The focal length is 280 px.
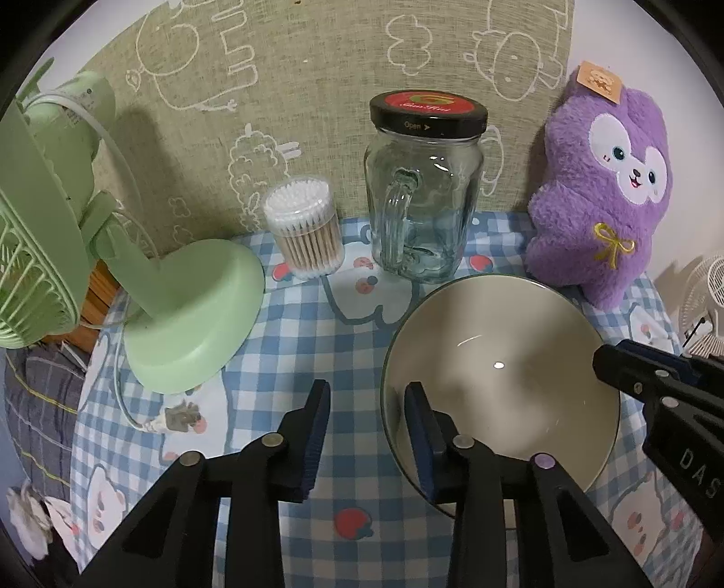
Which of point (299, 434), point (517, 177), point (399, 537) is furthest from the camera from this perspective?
point (517, 177)

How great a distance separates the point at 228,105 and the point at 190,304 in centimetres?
17.7

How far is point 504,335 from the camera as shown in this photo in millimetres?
146

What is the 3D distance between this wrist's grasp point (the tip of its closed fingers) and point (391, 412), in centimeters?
2.6

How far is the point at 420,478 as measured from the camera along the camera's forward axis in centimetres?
7.6

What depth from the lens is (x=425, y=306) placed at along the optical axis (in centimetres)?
13.3

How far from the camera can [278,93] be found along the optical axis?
16.0cm

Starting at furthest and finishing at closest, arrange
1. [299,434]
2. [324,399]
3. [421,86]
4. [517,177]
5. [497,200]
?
[497,200] > [517,177] > [421,86] > [324,399] > [299,434]

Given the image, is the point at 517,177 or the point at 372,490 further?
the point at 517,177

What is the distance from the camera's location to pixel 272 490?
2.35 inches

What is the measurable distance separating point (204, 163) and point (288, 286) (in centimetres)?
15.1

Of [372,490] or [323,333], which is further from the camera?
[323,333]

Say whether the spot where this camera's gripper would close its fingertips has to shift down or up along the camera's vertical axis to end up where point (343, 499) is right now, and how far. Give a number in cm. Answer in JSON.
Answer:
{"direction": "down", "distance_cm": 7.8}

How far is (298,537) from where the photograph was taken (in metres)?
0.13

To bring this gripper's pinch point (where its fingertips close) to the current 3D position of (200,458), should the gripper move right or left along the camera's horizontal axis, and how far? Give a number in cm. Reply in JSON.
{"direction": "left", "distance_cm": 4.8}

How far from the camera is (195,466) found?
5.9 cm

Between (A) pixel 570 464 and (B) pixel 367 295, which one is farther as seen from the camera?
(B) pixel 367 295

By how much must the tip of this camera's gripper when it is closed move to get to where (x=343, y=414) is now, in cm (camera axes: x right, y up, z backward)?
(-1.4, -3.0, -4.4)

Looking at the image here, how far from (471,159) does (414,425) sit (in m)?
0.15

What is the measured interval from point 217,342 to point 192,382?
0.133 ft

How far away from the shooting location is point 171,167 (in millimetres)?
198

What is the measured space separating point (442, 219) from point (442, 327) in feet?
0.24

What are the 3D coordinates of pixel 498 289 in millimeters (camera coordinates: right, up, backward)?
(72, 15, -138)

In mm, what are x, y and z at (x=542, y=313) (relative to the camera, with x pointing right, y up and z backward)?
(99, 2, -133)

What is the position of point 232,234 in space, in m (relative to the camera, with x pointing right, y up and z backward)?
(-0.151, 0.092, -0.281)

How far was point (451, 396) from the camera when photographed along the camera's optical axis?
0.476 feet

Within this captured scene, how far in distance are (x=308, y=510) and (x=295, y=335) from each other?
12.7cm
